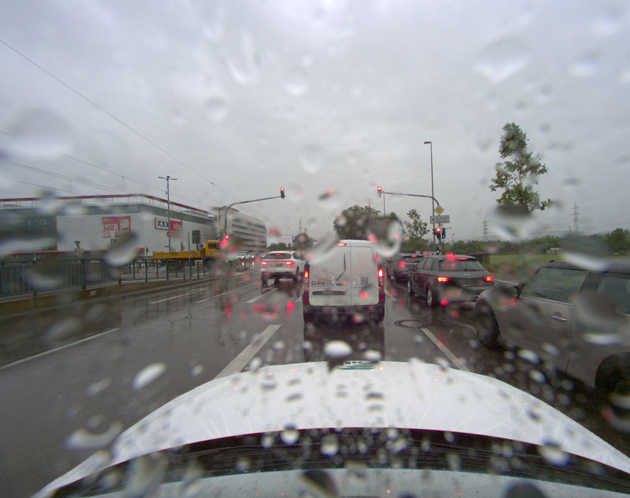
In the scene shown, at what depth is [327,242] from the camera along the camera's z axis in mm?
5995

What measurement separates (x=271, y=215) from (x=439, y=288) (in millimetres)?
9547

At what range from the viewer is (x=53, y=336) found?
8.98 m

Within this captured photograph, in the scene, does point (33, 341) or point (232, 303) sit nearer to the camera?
point (33, 341)

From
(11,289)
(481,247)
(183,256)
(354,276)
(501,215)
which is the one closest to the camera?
(354,276)

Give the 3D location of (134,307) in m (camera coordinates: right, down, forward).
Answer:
(-6.85, 2.24, 12.11)

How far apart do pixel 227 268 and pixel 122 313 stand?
31.9ft

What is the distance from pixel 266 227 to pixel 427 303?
31.1ft

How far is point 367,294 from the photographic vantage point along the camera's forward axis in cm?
580

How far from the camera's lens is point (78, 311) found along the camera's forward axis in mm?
8658

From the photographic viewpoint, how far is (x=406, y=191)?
74.0 ft

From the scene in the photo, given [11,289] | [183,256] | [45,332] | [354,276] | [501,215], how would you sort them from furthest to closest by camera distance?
[183,256]
[501,215]
[45,332]
[11,289]
[354,276]

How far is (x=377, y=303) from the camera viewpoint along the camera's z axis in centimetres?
573

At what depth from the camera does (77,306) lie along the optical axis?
921 cm

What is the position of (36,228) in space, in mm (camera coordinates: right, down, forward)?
(-18165, -1345, 21492)

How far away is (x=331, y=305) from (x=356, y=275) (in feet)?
2.55

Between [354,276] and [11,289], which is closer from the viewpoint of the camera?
[354,276]

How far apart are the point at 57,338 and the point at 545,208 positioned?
20.5 metres

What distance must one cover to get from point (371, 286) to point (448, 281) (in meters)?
2.54

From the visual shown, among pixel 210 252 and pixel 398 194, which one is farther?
pixel 210 252

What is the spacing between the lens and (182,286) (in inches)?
571

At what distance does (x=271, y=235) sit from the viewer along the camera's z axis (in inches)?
574

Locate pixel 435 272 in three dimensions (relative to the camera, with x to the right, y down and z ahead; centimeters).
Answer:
(316, 61, 720)
